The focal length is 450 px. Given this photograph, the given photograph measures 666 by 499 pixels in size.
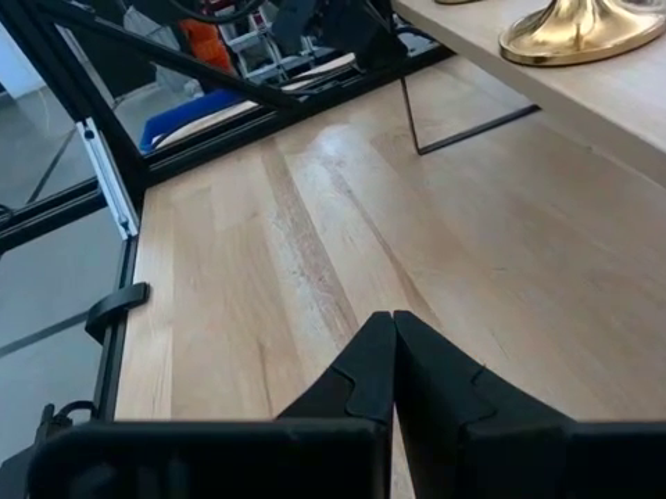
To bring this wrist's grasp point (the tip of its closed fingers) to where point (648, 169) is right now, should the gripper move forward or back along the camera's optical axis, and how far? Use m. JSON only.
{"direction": "forward", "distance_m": 0.023}

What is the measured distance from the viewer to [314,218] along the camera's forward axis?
428mm

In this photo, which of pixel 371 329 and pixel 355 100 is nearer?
pixel 371 329

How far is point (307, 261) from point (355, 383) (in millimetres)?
315

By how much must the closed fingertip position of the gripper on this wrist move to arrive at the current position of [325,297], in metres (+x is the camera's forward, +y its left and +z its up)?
(0.235, 0.019, -0.017)

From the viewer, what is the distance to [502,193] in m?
0.365

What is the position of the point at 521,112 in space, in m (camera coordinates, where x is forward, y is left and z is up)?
(0.450, -0.190, 0.138)

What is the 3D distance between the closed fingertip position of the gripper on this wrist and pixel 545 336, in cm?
18.9

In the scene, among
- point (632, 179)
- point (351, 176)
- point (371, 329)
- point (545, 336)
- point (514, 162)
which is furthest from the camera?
point (351, 176)

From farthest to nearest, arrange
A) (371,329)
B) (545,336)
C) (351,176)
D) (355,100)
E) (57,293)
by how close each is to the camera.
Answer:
(57,293) → (355,100) → (351,176) → (545,336) → (371,329)

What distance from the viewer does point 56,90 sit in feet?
1.684

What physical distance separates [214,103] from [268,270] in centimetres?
221.8

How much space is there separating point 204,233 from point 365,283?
0.209 meters

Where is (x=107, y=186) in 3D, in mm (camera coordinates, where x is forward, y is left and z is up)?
(530, 262, 73)

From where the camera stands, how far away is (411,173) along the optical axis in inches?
16.90

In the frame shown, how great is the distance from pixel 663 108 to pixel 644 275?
6.48 inches

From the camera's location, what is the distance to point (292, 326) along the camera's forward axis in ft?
1.090

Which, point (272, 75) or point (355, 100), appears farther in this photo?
point (272, 75)

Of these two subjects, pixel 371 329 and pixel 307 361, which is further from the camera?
pixel 307 361

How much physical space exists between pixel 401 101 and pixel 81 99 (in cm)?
37.7

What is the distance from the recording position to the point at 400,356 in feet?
0.279

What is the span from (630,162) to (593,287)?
159 millimetres

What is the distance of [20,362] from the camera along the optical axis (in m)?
1.875

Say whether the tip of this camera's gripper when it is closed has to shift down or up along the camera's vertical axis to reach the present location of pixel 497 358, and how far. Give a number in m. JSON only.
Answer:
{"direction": "down", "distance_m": 0.044}

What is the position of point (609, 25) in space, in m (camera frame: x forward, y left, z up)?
(0.164, -0.103, 0.084)

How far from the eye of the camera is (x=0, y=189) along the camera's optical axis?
11.194 feet

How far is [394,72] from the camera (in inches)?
24.13
